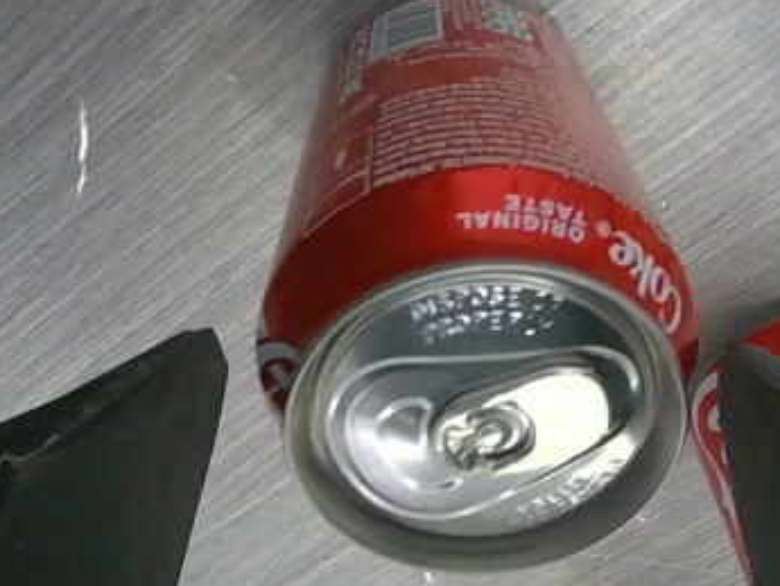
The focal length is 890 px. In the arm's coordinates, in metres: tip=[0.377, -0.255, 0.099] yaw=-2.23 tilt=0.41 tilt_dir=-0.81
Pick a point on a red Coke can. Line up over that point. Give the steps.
Red Coke can: pixel (478, 342)
Going straight down, the gripper lands at: (467, 351)
Gap right in the image ≈ 0.000 m
Gap up in the image ≈ 0.023 m
Image right, in the arm's axes = (cos(yaw), sin(yaw)) = (cos(-2.23), sin(-2.23)) = (-0.612, -0.790)
Image up, in the arm's axes = (-sin(yaw), cos(yaw)) = (0.790, -0.612)
Move = gap right · image right + gap up · image up = 0.000 · (-0.612, -0.790) + 0.023 · (0.790, -0.612) = (0.018, -0.014) m
Target = tip + move = (0.377, -0.255) + (0.018, -0.014) = (0.395, -0.269) m
Length of the move = √(0.018² + (-0.014)²) = 0.023 m
Already lined up (within 0.02 m)? 0.023 ≥ 0.02, so no
